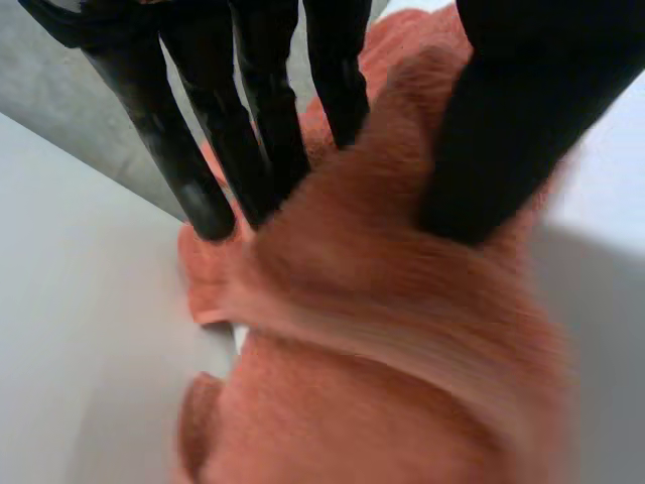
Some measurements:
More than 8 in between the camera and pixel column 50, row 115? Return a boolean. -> true
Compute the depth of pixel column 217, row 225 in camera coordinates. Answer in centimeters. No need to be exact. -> Roughly 13 cm.
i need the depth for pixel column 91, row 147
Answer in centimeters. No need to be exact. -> 44 cm, roughly.
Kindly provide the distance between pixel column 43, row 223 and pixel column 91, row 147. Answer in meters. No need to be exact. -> About 0.19 m, straight-line.
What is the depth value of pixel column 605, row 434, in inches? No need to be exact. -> Pixel column 605, row 434 sits about 5 in away.
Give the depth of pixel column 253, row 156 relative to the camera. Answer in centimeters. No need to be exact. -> About 13 cm from the camera.
